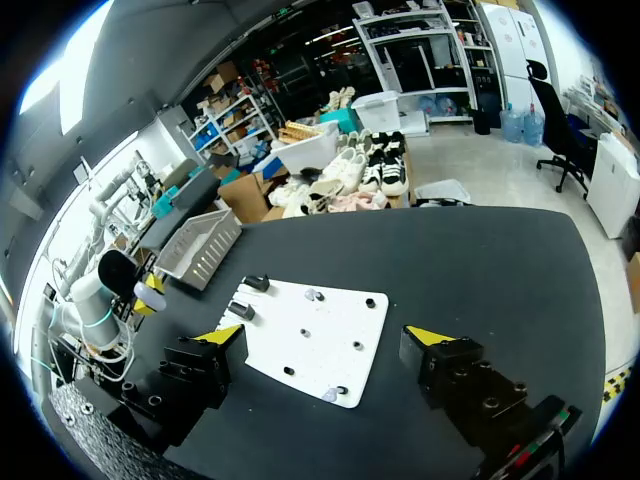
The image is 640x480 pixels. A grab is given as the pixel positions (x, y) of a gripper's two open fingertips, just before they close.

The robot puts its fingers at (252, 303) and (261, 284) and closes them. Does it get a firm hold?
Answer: No

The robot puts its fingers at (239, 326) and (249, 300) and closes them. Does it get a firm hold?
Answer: Yes

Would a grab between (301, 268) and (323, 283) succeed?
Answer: No

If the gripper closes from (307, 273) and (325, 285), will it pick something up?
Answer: No

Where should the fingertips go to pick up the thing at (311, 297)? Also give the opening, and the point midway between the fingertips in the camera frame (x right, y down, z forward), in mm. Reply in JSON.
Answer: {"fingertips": [[304, 315], [330, 283]], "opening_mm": 63, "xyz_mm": [-10, 72, 307]}

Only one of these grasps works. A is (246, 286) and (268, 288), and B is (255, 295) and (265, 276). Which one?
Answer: B

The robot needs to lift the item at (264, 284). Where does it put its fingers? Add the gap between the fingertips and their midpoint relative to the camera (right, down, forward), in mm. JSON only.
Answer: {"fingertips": [[259, 302], [267, 271]], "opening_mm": 70, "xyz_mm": [-112, 65, 373]}

